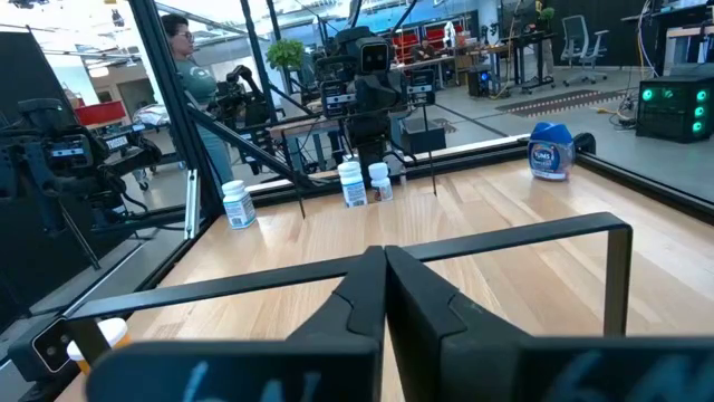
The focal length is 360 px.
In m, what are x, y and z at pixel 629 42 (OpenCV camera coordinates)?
(2.722, -1.571, 3.591)

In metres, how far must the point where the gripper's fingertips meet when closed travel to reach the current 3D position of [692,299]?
0.354

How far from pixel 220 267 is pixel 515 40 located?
4.517 meters

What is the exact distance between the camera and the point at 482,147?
806mm

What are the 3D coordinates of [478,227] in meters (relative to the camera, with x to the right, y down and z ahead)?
(0.171, 0.038, 0.514)

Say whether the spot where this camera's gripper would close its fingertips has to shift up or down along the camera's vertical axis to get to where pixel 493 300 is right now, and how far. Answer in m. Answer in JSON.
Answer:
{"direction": "down", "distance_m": 0.082}

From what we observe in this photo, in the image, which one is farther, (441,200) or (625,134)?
(625,134)

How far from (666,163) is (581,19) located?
2.317 metres

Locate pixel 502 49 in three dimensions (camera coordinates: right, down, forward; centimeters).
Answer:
(165.9, -172.2, 412.8)

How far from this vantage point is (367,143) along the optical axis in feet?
2.308

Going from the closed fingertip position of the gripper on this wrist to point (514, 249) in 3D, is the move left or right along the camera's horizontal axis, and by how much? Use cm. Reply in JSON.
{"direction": "right", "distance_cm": 18.1}

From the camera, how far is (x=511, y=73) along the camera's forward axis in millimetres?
4312

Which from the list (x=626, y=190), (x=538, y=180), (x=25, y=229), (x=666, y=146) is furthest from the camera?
(x=666, y=146)

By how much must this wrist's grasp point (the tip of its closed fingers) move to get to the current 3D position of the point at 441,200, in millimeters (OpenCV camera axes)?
(134, -18, 519)

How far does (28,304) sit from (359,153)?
2384mm

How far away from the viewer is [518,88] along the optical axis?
4306mm

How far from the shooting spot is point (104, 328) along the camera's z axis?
0.334 m

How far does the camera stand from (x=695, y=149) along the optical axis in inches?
97.06

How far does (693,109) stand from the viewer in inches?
101.12

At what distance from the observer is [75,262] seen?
219.6 centimetres

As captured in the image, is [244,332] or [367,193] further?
[367,193]

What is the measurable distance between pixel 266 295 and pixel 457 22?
169.66 inches

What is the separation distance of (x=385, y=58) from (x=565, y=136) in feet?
1.043

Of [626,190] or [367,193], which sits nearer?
[626,190]

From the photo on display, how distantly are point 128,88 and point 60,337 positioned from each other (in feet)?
12.698

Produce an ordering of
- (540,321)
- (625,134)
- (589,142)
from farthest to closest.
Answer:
(625,134) → (589,142) → (540,321)

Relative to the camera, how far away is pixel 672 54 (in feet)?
9.976
